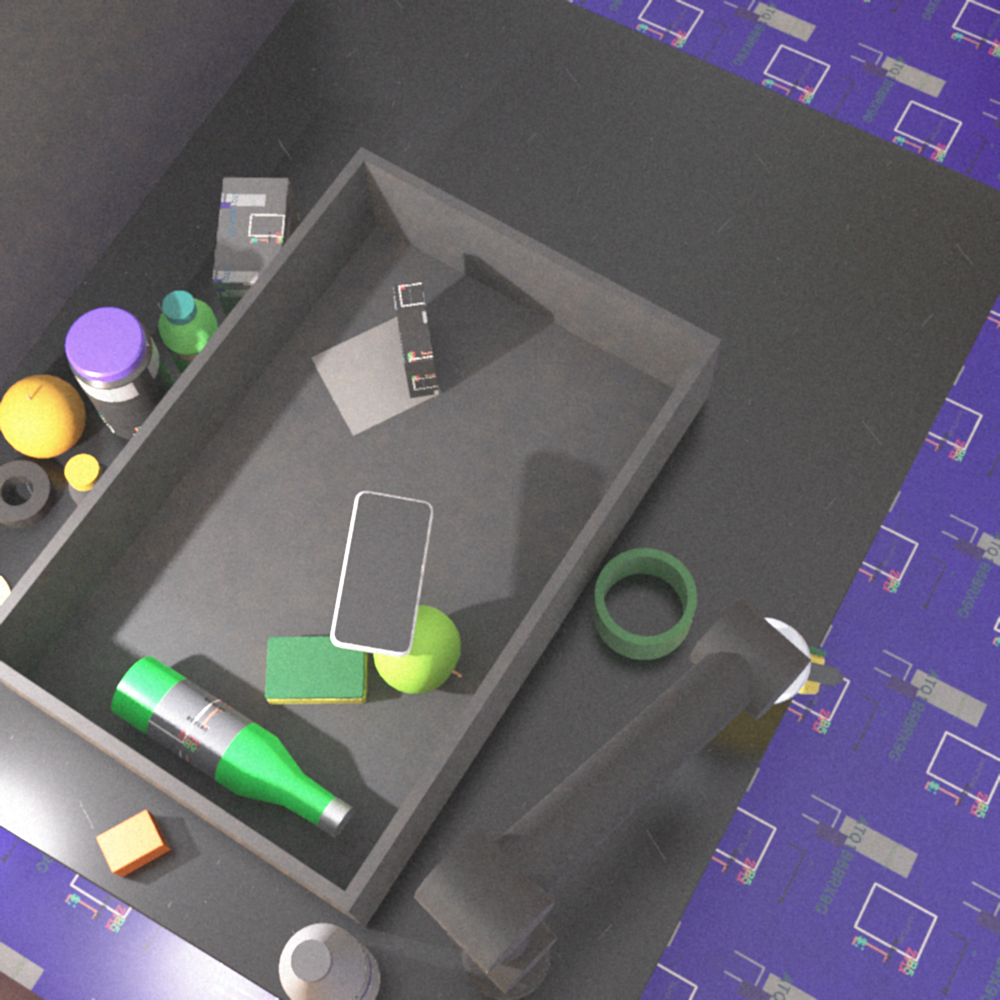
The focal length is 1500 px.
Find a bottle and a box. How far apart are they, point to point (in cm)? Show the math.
Bottle: pixel (185, 327), depth ~ 141.2 cm
Box: pixel (415, 340), depth ~ 142.2 cm
Offset in the image plane ~ 21.6 cm
Depth offset = 142.2 - 141.2 = 1.0 cm
Total distance = sqrt(offset in the image plane**2 + depth offset**2) = sqrt(21.6**2 + 1.0**2) = 21.6 cm
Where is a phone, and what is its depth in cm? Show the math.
Location: (382, 574)
Edges: (369, 651), (397, 496)
Apparent span = sqrt((397 - 369)**2 + (651 - 496)**2) = 158 px
Real span ~ 14.5 cm
Depth = focal length * real span / apparent span = 1500 * 14.5 / 158 = 137.7 cm
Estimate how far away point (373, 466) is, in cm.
146.2
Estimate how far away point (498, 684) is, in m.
1.267
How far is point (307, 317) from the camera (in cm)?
152.5
